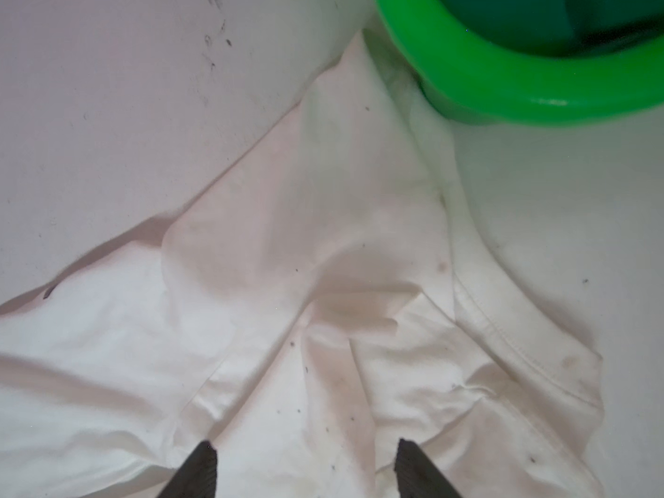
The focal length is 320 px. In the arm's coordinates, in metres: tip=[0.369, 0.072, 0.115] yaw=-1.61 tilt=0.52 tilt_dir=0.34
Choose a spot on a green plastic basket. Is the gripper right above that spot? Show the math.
Green plastic basket: at (485, 83)
Where the gripper would land: (334, 368)
Offset right in the picture ≈ 0.055 m
Offset up in the picture ≈ 0.105 m
Picture right, in the arm's axes = (cos(yaw), sin(yaw)) = (cos(-1.61), sin(-1.61)) = (-0.039, -0.999)
Picture up, in the arm's axes = (-sin(yaw), cos(yaw)) = (0.999, -0.039)
Move = offset right × picture right + offset up × picture up = 0.055 × (-0.039, -0.999) + 0.105 × (0.999, -0.039) = (0.103, -0.059) m
Target = tip + move = (0.369, 0.072) + (0.103, -0.059) = (0.472, 0.013) m
Distance to move = √(0.103² + (-0.059)²) = 0.119 m
Lined up (within 0.02 m)? 0.119 ≥ 0.02, so no
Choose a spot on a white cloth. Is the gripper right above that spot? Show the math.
White cloth: at (409, 335)
Where the gripper would land: (334, 368)
Offset right in the picture ≈ 0.043 m
Offset up in the picture ≈ 0.020 m
Picture right, in the arm's axes = (cos(yaw), sin(yaw)) = (cos(-1.61), sin(-1.61)) = (-0.039, -0.999)
Picture up, in the arm's axes = (-sin(yaw), cos(yaw)) = (0.999, -0.039)
Move = offset right × picture right + offset up × picture up = 0.043 × (-0.039, -0.999) + 0.020 × (0.999, -0.039) = (0.018, -0.044) m
Target = tip + move = (0.369, 0.072) + (0.018, -0.044) = (0.387, 0.028) m
Distance to move = √(0.018² + (-0.044)²) = 0.048 m
Lined up (within 0.02 m)? 0.048 ≥ 0.02, so no
